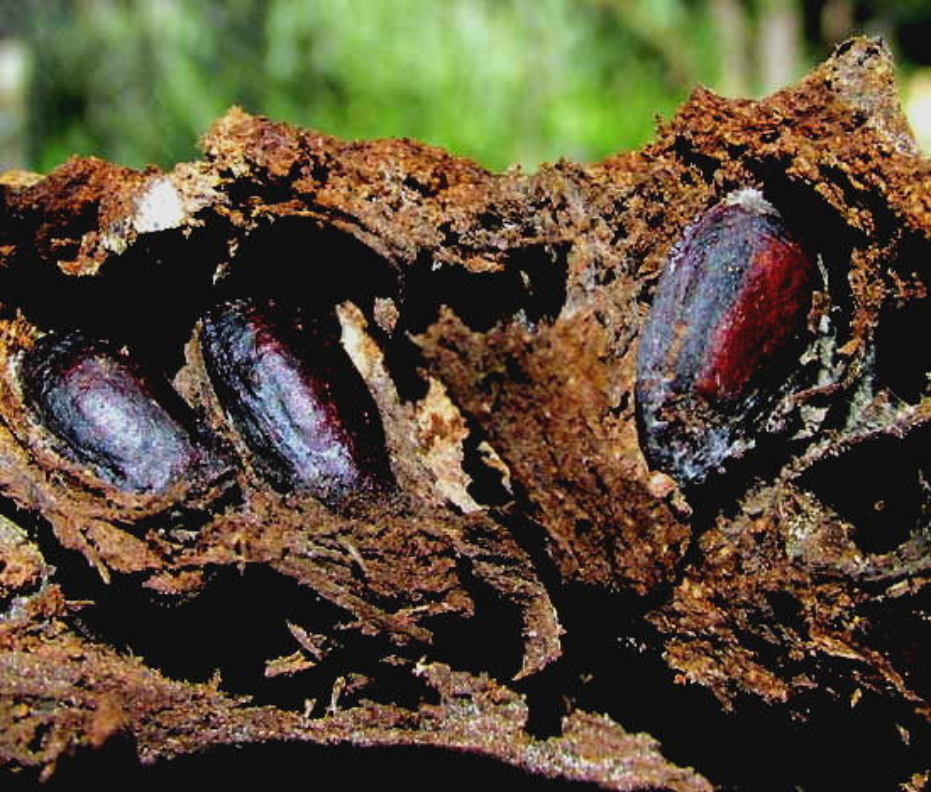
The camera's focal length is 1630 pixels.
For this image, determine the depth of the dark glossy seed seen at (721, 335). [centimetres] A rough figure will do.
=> 6 cm
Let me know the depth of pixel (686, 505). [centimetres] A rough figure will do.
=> 6 cm
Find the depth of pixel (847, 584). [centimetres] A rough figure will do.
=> 6 cm
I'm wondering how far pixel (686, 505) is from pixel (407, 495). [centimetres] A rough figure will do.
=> 1 cm
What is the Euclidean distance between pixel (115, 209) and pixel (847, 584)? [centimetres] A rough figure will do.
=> 3 cm
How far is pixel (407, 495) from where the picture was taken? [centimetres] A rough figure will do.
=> 7 cm
